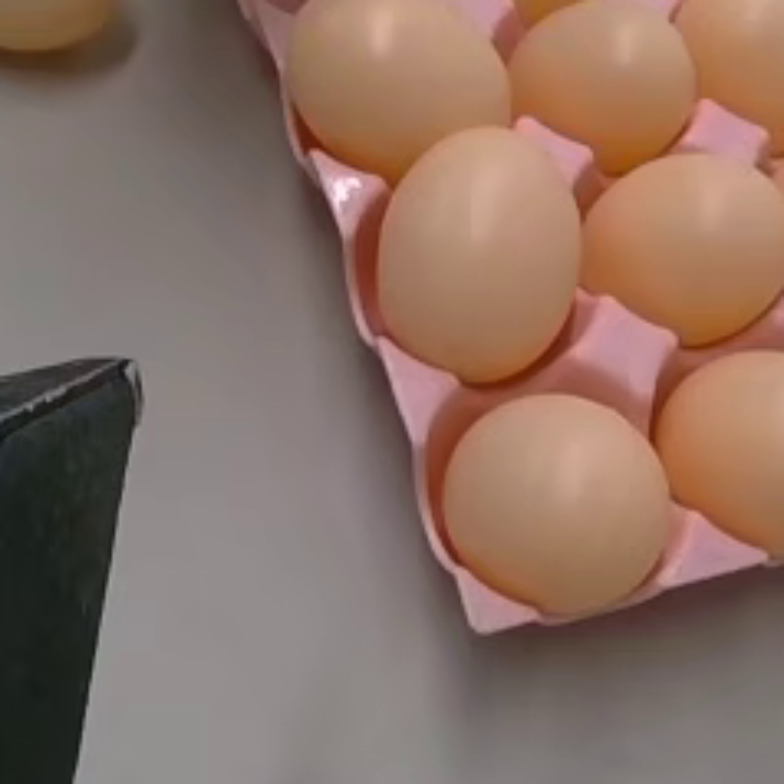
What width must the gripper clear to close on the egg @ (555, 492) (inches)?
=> Somewhere near 1.6 inches.
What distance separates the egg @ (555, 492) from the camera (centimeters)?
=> I'd estimate 22.0 centimeters.
